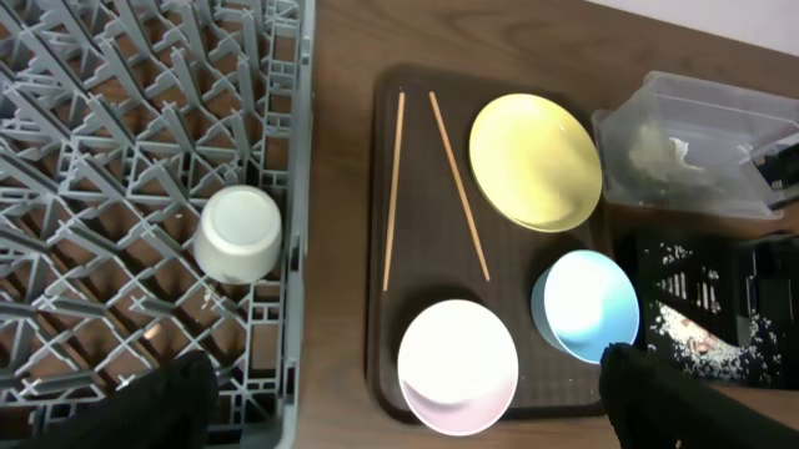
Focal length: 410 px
In the direction the gripper is pointing, how far off is the thin wooden chopstick at (442, 130)?

42.5 cm

I need to center on the white bowl at (240, 228). Shift left or right?

left

How far laterally do the gripper fingers have to travel to be aligned with the thin wooden chopstick at (442, 130)?

4.8 cm right

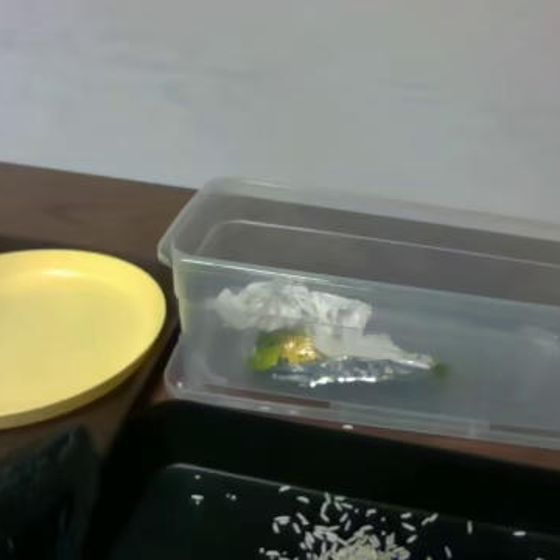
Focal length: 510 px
In the direction the gripper is pointing, how far off is the plate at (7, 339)?

22.2 cm

I need to center on the plate. Shift left or right?

left

